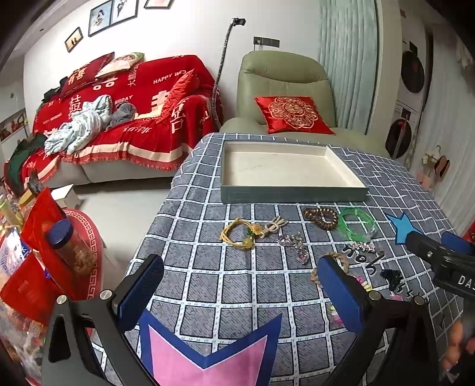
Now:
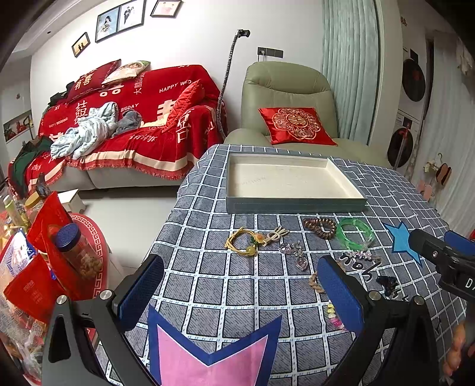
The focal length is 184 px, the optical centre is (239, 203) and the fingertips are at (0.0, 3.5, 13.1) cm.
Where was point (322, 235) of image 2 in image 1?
[323, 226]
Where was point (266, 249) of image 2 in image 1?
[263, 241]
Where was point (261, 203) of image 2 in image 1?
[257, 192]
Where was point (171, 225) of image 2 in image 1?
[163, 217]
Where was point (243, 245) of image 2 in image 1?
[239, 237]
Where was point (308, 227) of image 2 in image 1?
[309, 217]
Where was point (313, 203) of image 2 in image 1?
[313, 192]
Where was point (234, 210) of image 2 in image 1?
[229, 199]
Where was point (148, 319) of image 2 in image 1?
[140, 319]
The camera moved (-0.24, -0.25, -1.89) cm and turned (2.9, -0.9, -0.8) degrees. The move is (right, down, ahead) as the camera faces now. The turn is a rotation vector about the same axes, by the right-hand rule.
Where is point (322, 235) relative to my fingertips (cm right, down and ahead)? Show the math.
In image 1: (323, 226)
Lens distortion: small
With the camera's turn undone = (323, 226) rotated by (-2.9, 0.9, 0.8) degrees = (327, 237)
Shift in x = 327 - 322 = 5 px, too small to triangulate
Depth by eye ≈ 27.1 cm
Right of the camera ≈ 13.2 cm
Down from the camera ≈ 5.3 cm
Offset = (right, down, depth) - fingertips = (13.2, 5.3, 27.1) - (0.0, 3.5, 13.1) = (13.2, 1.8, 14.0) cm
Between the fingers? no
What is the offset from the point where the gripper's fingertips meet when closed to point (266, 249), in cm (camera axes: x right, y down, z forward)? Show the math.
In image 1: (263, 241)
Lens distortion: small
With the camera's turn undone = (263, 241) rotated by (-2.9, 0.9, 0.8) degrees = (266, 251)
Shift in y = 251 - 249 = 2 px, too small to triangulate
Depth by eye ≈ 25.9 cm
Right of the camera ≈ 3.8 cm
Down from the camera ≈ 6.7 cm
Offset = (right, down, depth) - fingertips = (3.8, 6.7, 25.9) - (0.0, 3.5, 13.1) = (3.8, 3.2, 12.8) cm
Between the fingers? no
